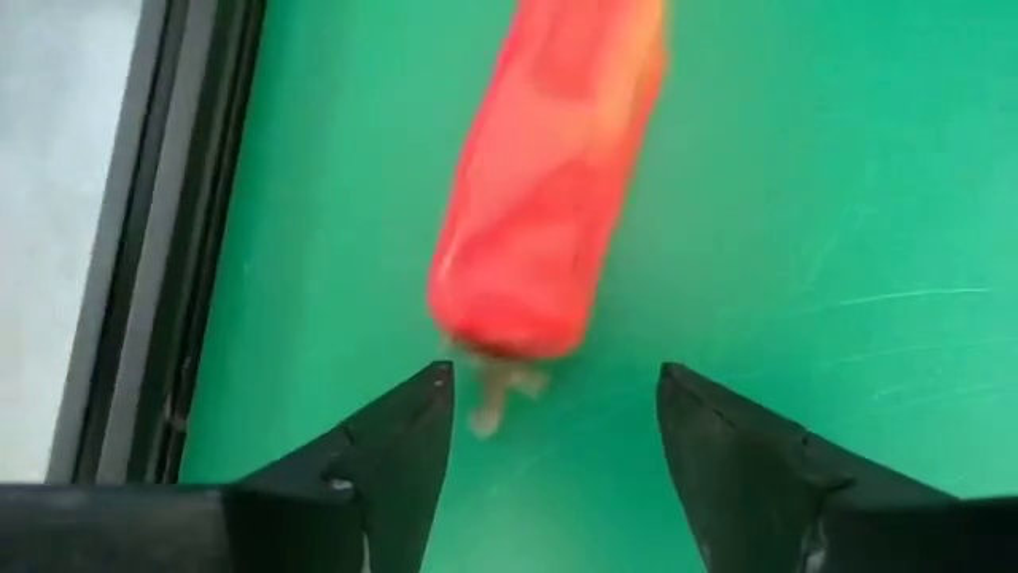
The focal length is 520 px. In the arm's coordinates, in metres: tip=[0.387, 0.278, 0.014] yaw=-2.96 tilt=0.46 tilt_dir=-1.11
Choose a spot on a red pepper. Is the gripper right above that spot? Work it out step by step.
Red pepper: at (557, 134)
Where the gripper would land: (562, 379)
Gap right in the picture ≈ 0.001 m
Gap up in the picture ≈ 0.045 m
Picture right, in the arm's axes = (cos(yaw), sin(yaw)) = (cos(-2.96), sin(-2.96)) = (-0.984, -0.181)
Picture up, in the arm's axes = (-sin(yaw), cos(yaw)) = (0.181, -0.984)
Move = gap right × picture right + gap up × picture up = 0.001 × (-0.984, -0.181) + 0.045 × (0.181, -0.984) = (0.007, -0.044) m
New position = tip + move = (0.387, 0.278) + (0.007, -0.044) = (0.394, 0.234) m
Length of the move = √(0.007² + (-0.044)²) = 0.045 m
Lined up (within 0.02 m)? 0.045 ≥ 0.02, so no
